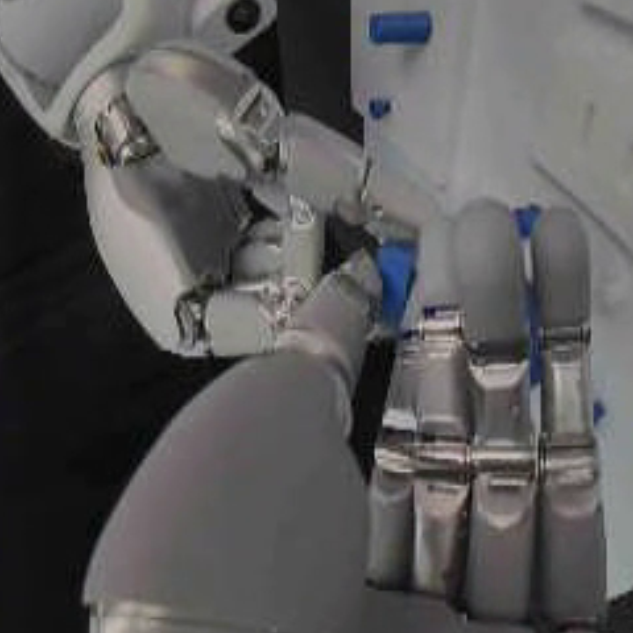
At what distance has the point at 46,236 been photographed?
123.6cm

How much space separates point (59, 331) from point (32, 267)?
41.5 cm

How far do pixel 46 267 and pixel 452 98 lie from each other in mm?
1463

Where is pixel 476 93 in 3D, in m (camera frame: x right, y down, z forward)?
(0.089, -0.107, 0.186)

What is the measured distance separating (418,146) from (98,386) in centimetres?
90.5

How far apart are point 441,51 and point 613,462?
0.221 meters

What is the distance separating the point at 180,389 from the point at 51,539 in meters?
0.428

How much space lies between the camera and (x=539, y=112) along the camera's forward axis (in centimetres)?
14.6

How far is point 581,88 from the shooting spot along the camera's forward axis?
12.0 centimetres

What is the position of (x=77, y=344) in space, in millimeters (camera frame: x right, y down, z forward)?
(-702, 43, 939)

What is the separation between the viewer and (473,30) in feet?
0.566

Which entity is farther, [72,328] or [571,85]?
[72,328]

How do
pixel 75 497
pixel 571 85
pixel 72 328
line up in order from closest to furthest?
pixel 571 85 < pixel 75 497 < pixel 72 328

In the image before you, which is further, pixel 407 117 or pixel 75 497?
pixel 75 497

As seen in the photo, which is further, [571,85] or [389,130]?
[389,130]

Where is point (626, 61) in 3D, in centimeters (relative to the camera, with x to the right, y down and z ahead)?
(11.5, -8.5, 9.6)

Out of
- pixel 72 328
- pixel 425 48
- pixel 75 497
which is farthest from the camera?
pixel 72 328

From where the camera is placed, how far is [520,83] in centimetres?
15.1

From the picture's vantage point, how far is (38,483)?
0.711 meters

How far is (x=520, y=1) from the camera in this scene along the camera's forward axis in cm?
13.5

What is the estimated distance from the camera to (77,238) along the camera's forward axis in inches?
48.01

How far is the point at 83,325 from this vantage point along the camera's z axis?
0.977 m

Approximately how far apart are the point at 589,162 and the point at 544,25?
0.182 feet
